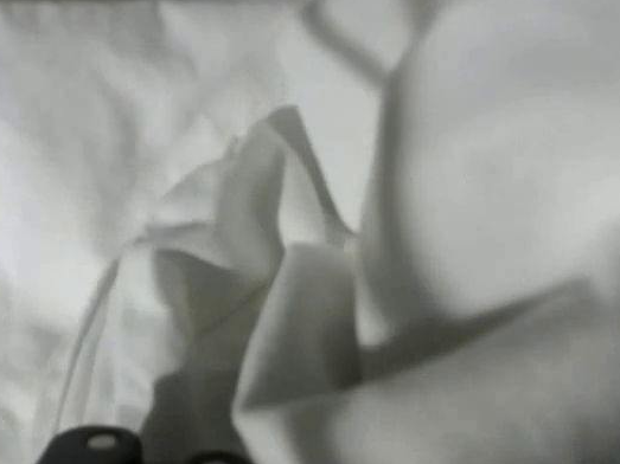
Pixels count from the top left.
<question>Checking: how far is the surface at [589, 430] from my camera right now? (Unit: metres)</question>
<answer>Looks like 0.111 m.</answer>
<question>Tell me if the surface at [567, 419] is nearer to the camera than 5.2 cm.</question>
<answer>No</answer>
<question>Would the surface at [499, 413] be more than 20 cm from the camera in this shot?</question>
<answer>No</answer>
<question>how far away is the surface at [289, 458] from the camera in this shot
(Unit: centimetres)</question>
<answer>11.1 cm.</answer>
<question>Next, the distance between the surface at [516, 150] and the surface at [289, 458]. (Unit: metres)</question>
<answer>approx 0.056 m</answer>
